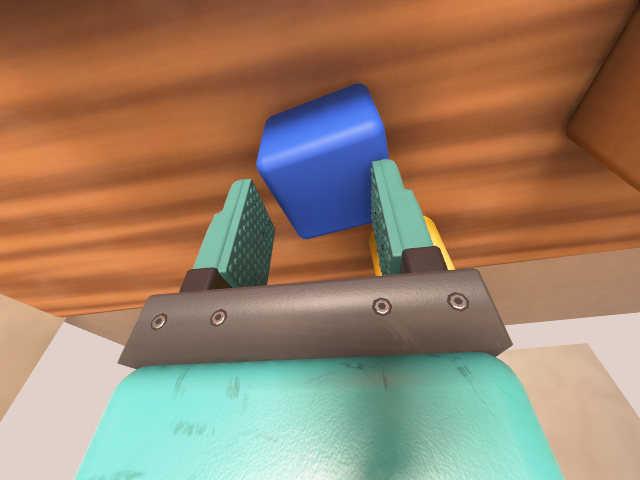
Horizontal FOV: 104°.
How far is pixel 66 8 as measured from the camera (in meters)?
0.106

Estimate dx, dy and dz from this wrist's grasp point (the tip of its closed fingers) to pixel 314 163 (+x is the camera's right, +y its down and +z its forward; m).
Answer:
(-0.001, -0.013, -0.019)

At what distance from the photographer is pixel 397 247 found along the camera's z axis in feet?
0.264

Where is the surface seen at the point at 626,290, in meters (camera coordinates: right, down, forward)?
(2.638, 0.435, 2.156)

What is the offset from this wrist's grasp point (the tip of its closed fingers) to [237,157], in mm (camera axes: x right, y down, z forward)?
(-52, -33, 33)

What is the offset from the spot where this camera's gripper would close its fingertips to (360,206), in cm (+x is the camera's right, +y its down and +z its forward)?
(2.3, 0.3, 0.2)

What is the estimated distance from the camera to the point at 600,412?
2.889m

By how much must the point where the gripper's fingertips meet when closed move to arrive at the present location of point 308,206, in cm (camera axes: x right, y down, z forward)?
(-0.4, 0.3, 0.1)

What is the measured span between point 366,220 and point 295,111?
6.9cm

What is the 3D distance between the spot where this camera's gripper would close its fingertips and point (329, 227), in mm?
21

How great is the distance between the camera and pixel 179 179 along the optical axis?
0.174m

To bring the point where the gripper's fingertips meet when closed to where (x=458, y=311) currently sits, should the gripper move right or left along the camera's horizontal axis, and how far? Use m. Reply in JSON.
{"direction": "right", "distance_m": 0.034}

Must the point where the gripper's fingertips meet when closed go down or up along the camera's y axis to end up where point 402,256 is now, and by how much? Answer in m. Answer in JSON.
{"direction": "down", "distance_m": 0.026}

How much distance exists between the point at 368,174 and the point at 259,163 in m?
0.050

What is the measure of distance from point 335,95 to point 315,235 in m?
0.074

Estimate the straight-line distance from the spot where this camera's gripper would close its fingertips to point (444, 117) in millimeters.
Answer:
93

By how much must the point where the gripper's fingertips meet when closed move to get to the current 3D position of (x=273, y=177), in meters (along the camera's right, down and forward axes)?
(-0.020, -0.008, -0.014)

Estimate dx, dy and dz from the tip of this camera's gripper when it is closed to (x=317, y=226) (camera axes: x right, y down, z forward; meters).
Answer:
(0.000, 0.013, 0.013)

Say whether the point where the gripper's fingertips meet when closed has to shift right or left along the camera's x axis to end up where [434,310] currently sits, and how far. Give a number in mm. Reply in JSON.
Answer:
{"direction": "right", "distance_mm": 29}

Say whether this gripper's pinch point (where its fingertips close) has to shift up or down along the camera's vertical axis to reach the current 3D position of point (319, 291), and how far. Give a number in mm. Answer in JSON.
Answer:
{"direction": "down", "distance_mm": 35}
